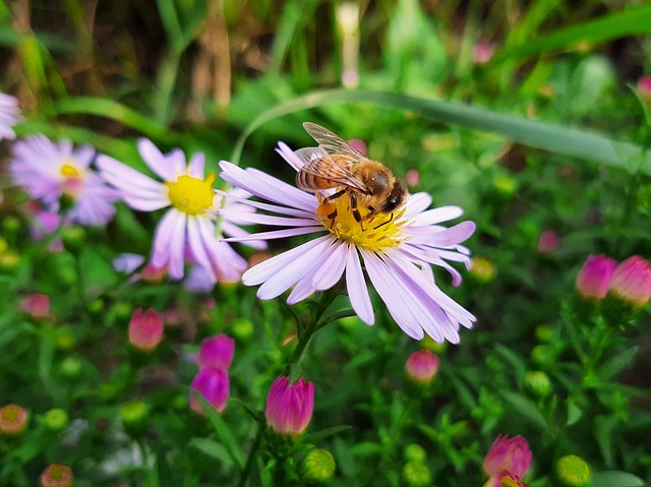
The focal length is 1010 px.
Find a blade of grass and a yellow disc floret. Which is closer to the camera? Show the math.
Blade of grass: pixel (473, 120), depth: about 14.6 cm
Yellow disc floret: pixel (364, 229), depth: about 12.2 cm
Comparison: 12.2 < 14.6
Closer: yellow disc floret
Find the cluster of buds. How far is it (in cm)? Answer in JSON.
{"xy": [214, 372], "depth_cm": 12.3}
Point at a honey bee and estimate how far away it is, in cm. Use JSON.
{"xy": [348, 176], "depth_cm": 12.1}
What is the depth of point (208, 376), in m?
0.123
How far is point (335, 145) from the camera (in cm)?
12.9
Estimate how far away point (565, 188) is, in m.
0.186
